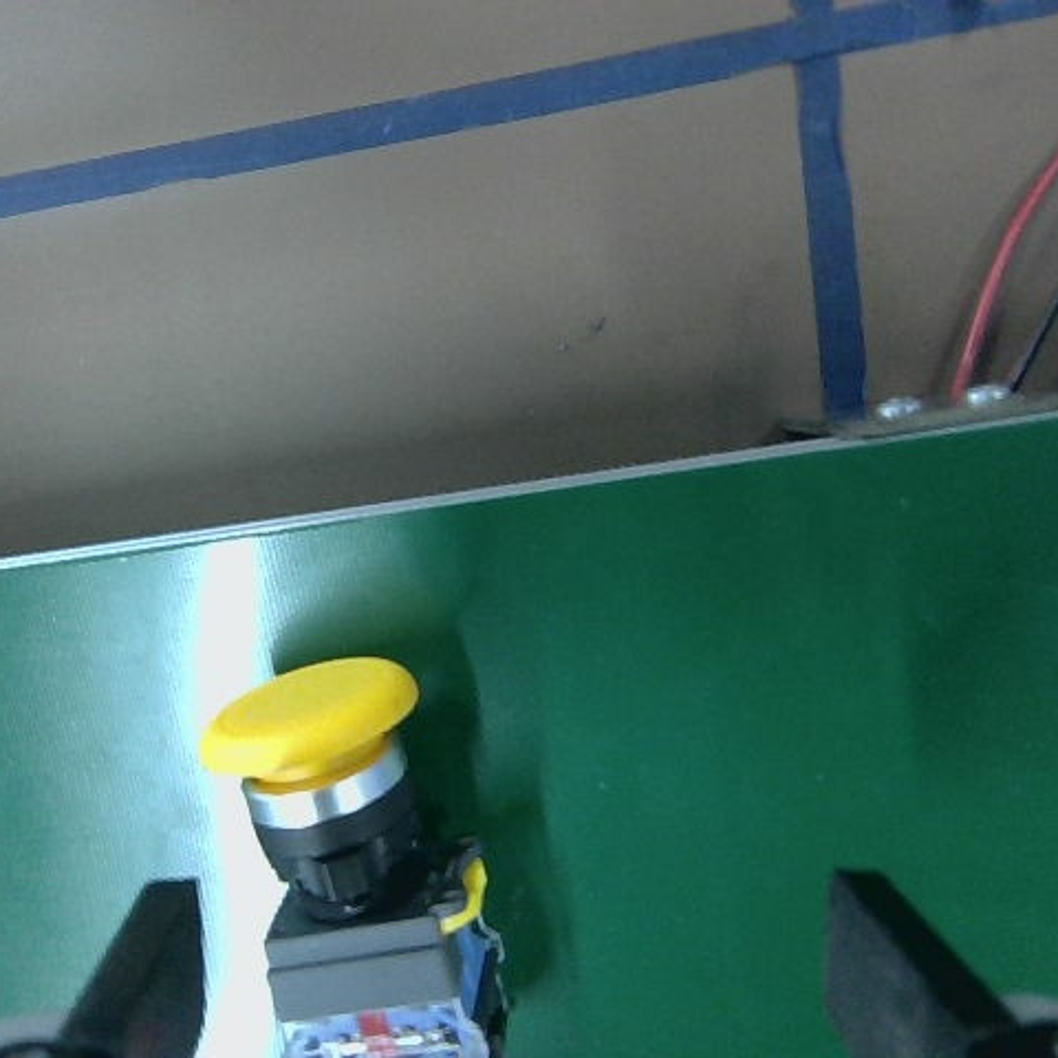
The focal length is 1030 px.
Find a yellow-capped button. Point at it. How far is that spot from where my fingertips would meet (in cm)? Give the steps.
Where the fingertips would meet: at (507, 898), depth ≈ 16.0 cm
Yellow-capped button: at (311, 726), depth ≈ 17.2 cm
Forward = object depth - fingertip depth = 17.2 - 16.0 = 1.2 cm
Right of the fingertips ≈ -3.2 cm
Down from the fingertips ≈ -2.5 cm
Straight-line distance = √(forward² + right² + down²) = √(1.2² + (-3.2)² + (-2.5)²) = 4.2 cm
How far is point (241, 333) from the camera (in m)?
0.266
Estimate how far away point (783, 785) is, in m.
0.186
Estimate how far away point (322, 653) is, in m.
0.199
